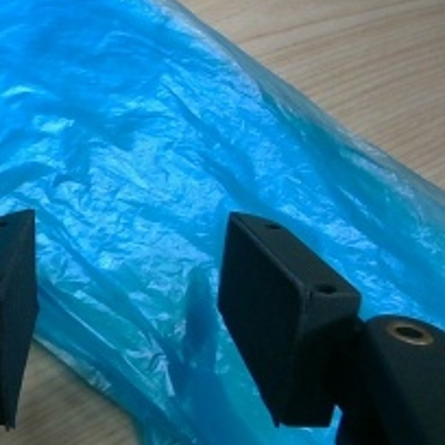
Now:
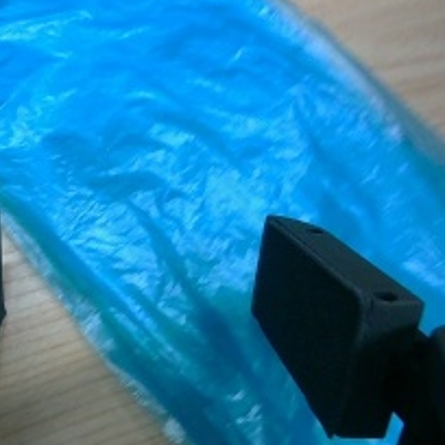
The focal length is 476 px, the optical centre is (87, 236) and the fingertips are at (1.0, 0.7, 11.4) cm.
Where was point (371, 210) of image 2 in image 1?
[246, 164]
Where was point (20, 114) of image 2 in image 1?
out of view
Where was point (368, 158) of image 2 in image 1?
[235, 118]
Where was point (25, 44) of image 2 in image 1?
out of view
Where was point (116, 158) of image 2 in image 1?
[3, 154]
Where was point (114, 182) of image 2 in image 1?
[3, 177]
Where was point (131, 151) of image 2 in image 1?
[16, 146]
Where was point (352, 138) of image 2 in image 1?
[219, 102]
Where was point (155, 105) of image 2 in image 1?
[34, 98]
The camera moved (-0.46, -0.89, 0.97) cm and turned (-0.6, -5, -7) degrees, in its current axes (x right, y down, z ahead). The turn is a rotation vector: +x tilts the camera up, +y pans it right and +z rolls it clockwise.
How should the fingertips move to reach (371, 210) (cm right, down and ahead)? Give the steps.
Same point in image 1: (246, 164)
Lens distortion: too large to triangulate
Estimated depth ≈ 12.9 cm
Right of the camera = (x − centre x) × depth / focal length = (371 − 87) × 12.9 / 476 = 7.7 cm
Down from the camera = (y − centre y) × depth / focal length = (210 − 236) × 12.9 / 476 = -0.7 cm
From the fingertips = (right, down, depth) − fingertips = (7.7, -0.7, 12.9) − (1.0, 0.7, 11.4) = (6.7, -1.4, 1.5) cm
Between the fingers? no
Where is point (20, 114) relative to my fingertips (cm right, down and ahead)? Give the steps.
Same point in image 1: out of view, so can't triangulate
Estimated depth ≈ 12.9 cm
Right of the camera = (x − centre x) × depth / focal length = (20 − 87) × 12.9 / 476 = -1.8 cm
Down from the camera = (y − centre y) × depth / focal length = (114 − 236) × 12.9 / 476 = -3.3 cm
From the fingertips = (right, down, depth) − fingertips = (-1.8, -3.3, 12.9) − (1.0, 0.7, 11.4) = (-2.8, -4.0, 1.5) cm
Between the fingers? no
